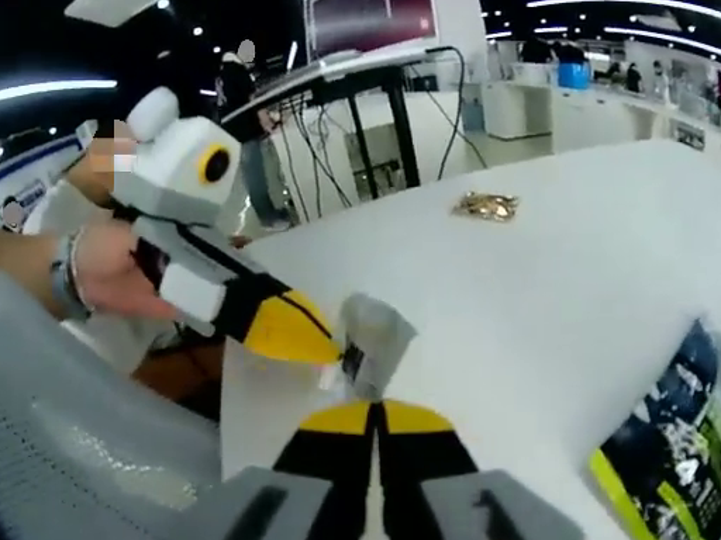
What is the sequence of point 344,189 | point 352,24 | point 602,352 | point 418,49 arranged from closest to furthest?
1. point 602,352
2. point 418,49
3. point 352,24
4. point 344,189

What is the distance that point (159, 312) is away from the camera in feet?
0.571

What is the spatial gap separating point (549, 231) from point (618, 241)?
2.90 inches

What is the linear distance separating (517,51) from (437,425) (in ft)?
18.074

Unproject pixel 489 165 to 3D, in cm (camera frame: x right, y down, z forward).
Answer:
(116.9, -96.3, 239.3)

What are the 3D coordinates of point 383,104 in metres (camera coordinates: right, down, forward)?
(0.132, -1.003, 1.584)

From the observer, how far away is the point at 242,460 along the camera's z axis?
0.131 meters

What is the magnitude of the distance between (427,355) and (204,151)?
176mm

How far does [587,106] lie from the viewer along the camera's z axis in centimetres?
165.4

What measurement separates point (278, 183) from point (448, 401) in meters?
2.215

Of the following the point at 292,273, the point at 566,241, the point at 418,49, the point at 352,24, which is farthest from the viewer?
the point at 352,24

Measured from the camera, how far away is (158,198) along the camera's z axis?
129mm

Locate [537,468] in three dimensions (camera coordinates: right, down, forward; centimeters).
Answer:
(7.9, 9.1, 9.3)

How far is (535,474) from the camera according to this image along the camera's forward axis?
3.59 inches

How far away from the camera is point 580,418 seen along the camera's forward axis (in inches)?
4.05

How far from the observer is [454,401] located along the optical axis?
13.7 cm

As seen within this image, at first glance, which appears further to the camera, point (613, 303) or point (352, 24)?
point (352, 24)

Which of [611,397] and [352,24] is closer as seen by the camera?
[611,397]

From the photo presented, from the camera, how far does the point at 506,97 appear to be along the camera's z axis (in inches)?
107.38

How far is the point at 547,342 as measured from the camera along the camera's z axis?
146 mm

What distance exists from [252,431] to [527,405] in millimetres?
153

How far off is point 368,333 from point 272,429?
0.271 feet
